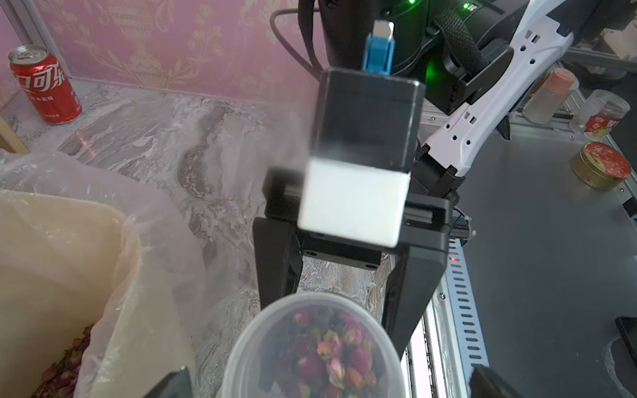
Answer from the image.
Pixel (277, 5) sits 63.2 cm from the camera.
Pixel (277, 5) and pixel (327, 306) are 65.3 cm apart.
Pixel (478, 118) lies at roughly 40.6 cm from the camera.
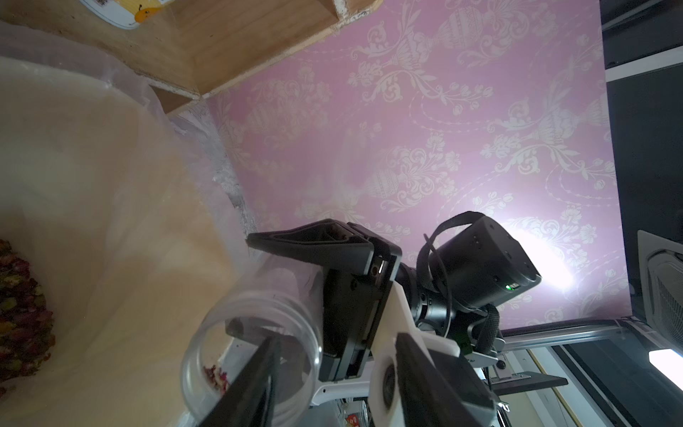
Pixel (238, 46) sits 29.9 cm from the camera.
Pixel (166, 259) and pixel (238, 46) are 24.9 cm apart.
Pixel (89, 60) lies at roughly 15.2 cm from the camera.
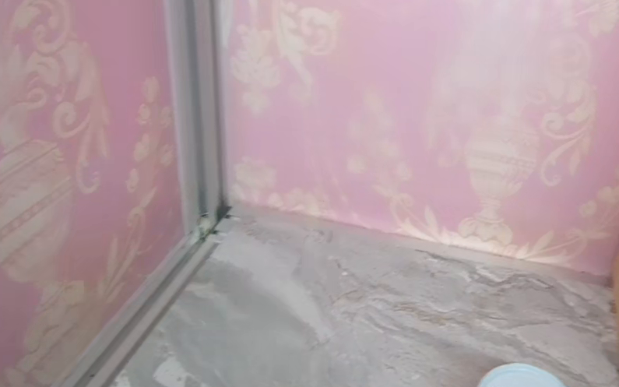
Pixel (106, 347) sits 51.4 cm from the camera.
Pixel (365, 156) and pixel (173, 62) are 20.6 cm apart.
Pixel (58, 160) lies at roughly 46.7 cm from the camera.
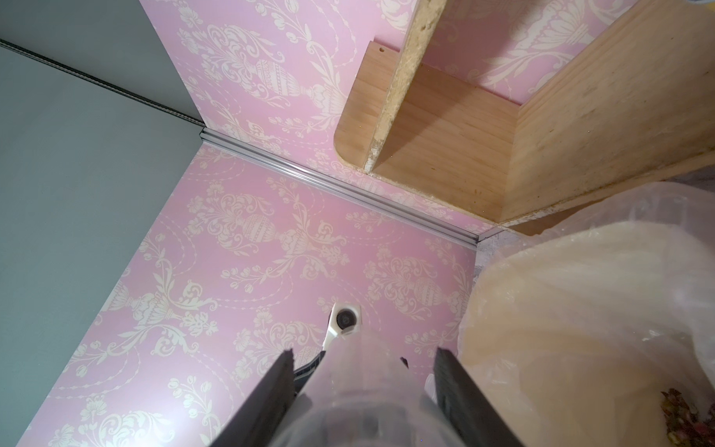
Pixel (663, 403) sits 28.8 cm from the camera.
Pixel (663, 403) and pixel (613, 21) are 41.5 cm apart.
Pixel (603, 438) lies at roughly 25.6 cm from the camera.
